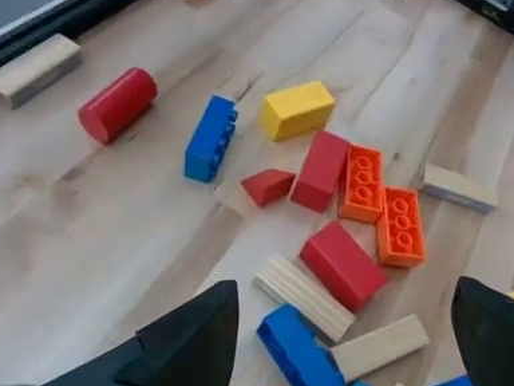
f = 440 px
1. Along the gripper's pointing direction, how far is the fingertip plane from the blue brick at (309, 370)? Tell me briefly.
About 12.6 centimeters along the axis.
2. how far ahead of the gripper tips is the wooden block at (375, 349) along its axis
Tell me briefly.
16.1 centimeters or so.
3. Relative to where the hand is now, is the wooden block at (375, 349) left or right? Tell me briefly.
From what I can see, right.
4. What's the remaining forward stroke to the red block at (333, 256)? Tell me briefly.
19.2 centimeters along the approach axis.
5. To aim at the blue brick at (309, 370), where should the TCP go, across and up or down? Answer in a sentence.
The move is 0.7 centimeters left and 12.0 centimeters down.
